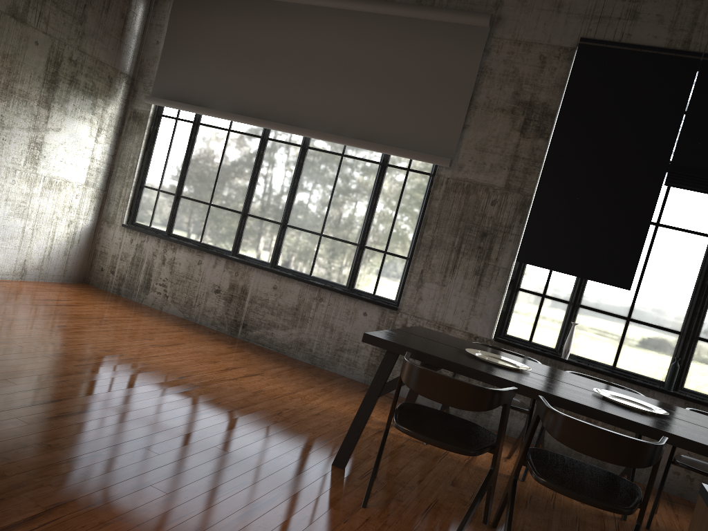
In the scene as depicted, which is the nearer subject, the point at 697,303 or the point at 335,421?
the point at 335,421

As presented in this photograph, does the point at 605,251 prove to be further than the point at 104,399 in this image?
Yes

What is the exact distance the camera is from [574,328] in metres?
6.59

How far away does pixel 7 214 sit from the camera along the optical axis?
24.7ft

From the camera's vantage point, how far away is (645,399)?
4.99 m

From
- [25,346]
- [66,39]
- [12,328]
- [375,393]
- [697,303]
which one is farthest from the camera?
[66,39]

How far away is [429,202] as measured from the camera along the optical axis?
284 inches

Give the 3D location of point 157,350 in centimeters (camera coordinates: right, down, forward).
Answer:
(-202, 68, 633)

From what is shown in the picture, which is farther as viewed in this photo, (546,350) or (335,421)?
(546,350)

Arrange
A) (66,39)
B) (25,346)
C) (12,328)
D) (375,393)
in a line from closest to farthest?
(375,393), (25,346), (12,328), (66,39)

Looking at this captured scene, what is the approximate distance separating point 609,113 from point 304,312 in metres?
4.18

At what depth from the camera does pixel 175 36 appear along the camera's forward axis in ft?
27.9

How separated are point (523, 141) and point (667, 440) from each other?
4105 millimetres

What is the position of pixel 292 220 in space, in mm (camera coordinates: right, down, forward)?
(-793, -843, 7939)

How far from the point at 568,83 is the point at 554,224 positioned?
1.55 meters

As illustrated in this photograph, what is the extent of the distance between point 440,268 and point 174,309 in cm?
373

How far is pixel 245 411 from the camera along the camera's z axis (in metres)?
5.16

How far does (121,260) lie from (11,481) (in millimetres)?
6061

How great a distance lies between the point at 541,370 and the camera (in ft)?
16.6

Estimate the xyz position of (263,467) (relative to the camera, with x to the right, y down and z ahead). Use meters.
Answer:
(-0.61, 1.22, 4.11)

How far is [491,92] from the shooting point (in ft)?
22.9

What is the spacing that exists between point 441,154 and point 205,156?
132 inches

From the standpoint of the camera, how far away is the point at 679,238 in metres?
6.36
